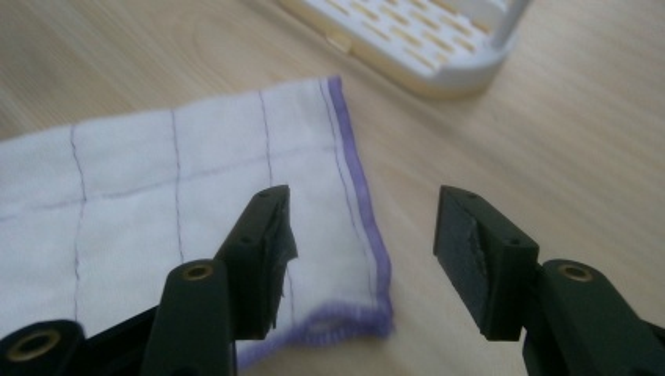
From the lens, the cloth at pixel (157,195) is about 169 mm away.
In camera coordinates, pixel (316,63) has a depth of 205 mm.
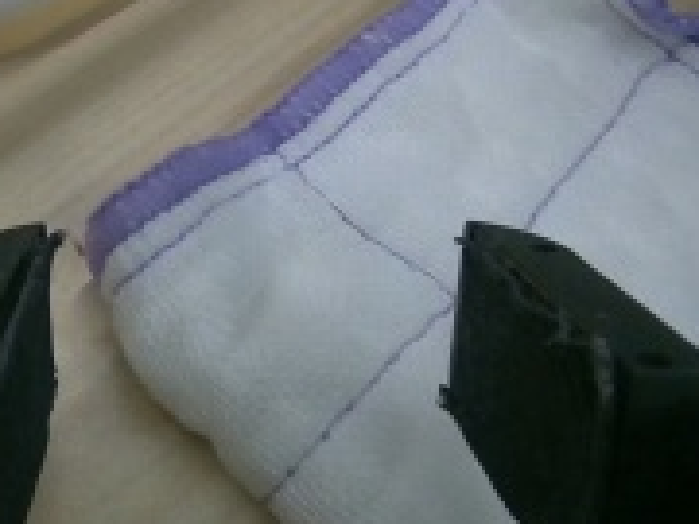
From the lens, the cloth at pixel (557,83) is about 177 mm away.
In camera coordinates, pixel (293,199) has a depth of 138 mm.
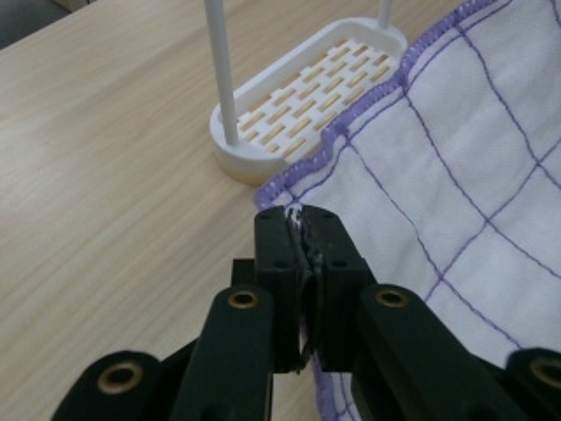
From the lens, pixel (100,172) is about 246 mm away.
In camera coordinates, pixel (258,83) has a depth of 256 mm.
